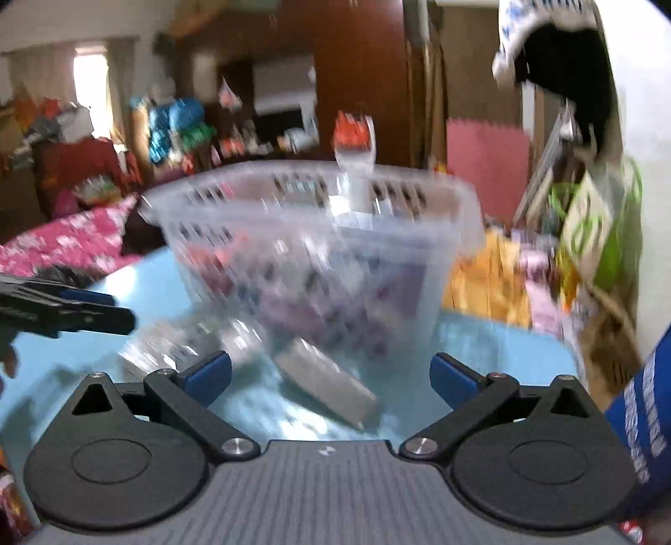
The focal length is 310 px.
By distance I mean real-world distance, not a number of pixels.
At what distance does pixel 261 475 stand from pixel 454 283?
818mm

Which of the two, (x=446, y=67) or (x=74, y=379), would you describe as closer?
(x=74, y=379)

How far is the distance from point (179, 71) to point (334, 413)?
3.967 meters

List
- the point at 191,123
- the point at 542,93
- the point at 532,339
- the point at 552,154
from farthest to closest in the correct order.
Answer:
the point at 191,123, the point at 542,93, the point at 552,154, the point at 532,339

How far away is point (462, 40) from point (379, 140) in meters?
1.275

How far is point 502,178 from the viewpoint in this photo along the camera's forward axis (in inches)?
88.80

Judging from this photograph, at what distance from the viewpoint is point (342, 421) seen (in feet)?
0.705

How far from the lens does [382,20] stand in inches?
68.05

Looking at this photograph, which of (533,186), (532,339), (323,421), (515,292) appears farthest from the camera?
(533,186)

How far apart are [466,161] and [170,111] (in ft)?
9.631

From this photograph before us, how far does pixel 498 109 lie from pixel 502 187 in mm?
689

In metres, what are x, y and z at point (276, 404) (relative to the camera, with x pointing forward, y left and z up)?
(0.229, 0.043, -0.097)

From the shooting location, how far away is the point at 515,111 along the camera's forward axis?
2.024 meters

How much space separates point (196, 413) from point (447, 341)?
10.67 inches

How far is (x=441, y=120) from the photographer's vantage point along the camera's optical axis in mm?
2240

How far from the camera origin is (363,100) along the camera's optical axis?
6.924ft

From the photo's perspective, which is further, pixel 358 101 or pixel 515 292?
pixel 358 101

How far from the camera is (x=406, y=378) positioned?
25.1 centimetres

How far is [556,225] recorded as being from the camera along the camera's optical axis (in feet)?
3.777

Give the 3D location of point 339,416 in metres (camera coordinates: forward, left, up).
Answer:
(0.217, -0.006, -0.100)

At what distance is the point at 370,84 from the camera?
202.8cm

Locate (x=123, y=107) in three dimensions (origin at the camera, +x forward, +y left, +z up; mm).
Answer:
(2690, 2474, 2061)
